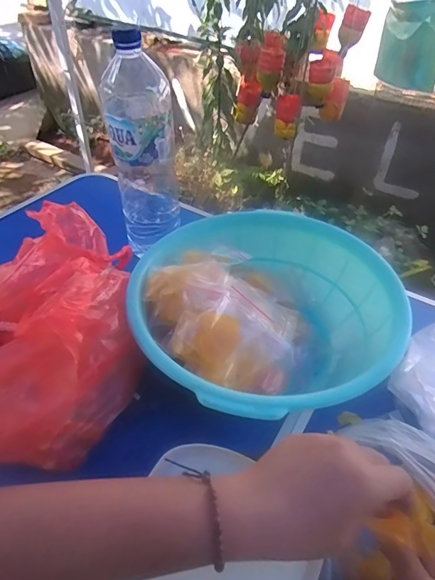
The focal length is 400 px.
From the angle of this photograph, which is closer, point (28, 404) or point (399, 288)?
point (28, 404)

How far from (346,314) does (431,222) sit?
1.307 m

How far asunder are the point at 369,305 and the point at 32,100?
2648mm

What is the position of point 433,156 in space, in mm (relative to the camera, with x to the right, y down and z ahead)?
(826, -510, 1514)

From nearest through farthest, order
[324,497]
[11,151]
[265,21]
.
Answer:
1. [324,497]
2. [265,21]
3. [11,151]

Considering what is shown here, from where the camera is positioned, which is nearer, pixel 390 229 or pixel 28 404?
pixel 28 404

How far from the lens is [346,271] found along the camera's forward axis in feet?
1.724

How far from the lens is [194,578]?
0.306m

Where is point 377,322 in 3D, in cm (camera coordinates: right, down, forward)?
(18.5, 3.7, 45.8)

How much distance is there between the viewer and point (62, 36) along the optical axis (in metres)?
1.267

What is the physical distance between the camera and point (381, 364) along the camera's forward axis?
14.66 inches

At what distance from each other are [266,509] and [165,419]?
221mm

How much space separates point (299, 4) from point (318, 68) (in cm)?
18.0

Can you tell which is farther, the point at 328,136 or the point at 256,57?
the point at 328,136

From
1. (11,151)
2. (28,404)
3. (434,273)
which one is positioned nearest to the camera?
(28,404)

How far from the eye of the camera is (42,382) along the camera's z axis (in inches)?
13.96

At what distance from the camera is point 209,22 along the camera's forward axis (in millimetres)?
1321

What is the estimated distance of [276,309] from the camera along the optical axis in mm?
484

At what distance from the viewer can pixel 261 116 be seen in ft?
5.760

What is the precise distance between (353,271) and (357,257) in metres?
0.019

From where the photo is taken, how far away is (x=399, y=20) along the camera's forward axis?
108.5cm

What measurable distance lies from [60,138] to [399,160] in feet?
6.295

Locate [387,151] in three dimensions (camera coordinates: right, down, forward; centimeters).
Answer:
(68.6, -56.0, 159.3)
